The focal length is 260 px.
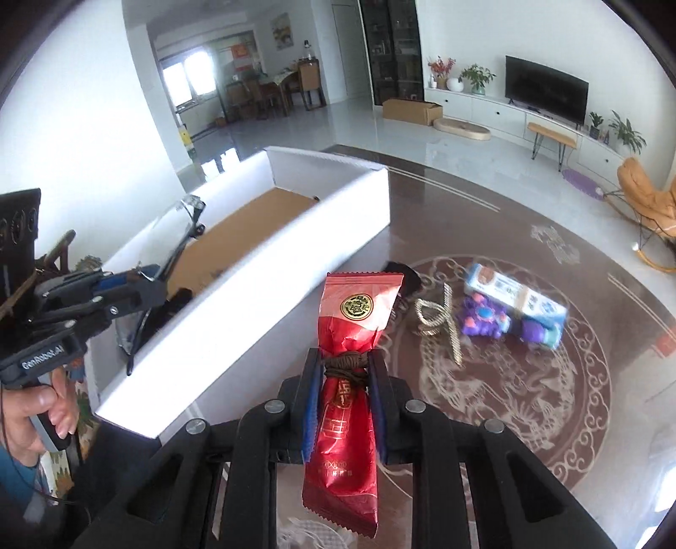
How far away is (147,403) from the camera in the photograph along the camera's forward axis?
21.4 cm

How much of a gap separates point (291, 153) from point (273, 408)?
495mm

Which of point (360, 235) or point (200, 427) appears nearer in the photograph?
point (200, 427)

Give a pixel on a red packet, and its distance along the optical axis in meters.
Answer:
(349, 429), 0.093 meters

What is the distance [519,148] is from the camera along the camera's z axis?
1820mm

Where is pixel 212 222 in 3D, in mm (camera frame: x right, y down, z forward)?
(-270, -141, 485)

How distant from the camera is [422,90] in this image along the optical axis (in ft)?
7.413

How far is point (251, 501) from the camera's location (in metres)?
0.041

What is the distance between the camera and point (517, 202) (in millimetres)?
434

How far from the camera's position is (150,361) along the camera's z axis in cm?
20.3

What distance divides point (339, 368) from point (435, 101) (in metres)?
3.184

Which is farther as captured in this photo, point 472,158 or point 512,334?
point 472,158

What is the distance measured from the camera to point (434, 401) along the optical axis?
0.784ft

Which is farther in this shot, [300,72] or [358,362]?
[300,72]

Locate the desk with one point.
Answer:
[549,422]

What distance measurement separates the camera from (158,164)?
1480 millimetres

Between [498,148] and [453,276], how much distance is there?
2.326 meters

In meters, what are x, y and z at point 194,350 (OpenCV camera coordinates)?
(-0.160, 0.065, 0.246)

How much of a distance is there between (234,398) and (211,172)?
2.756 meters
